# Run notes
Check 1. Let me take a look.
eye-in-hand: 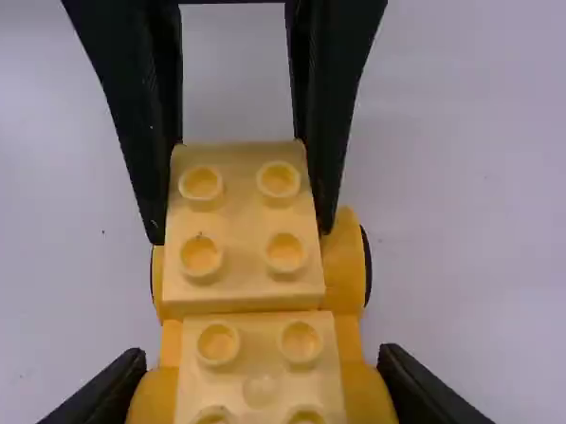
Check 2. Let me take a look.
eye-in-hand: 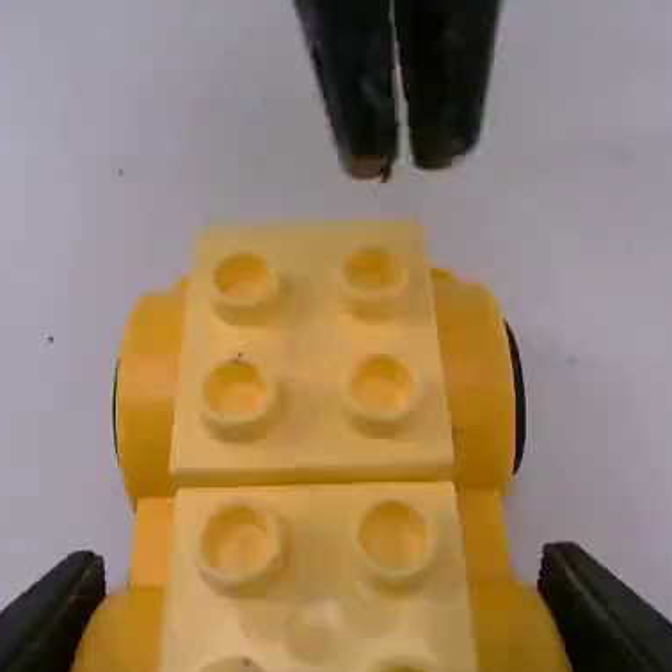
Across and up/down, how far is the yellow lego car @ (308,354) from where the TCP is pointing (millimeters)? 3 millimetres to the left and 32 millimetres up
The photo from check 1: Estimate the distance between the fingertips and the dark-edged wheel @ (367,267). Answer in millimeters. ~39 millimetres
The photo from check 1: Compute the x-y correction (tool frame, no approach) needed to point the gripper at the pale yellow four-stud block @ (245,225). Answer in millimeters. 5 millimetres to the left and 39 millimetres up
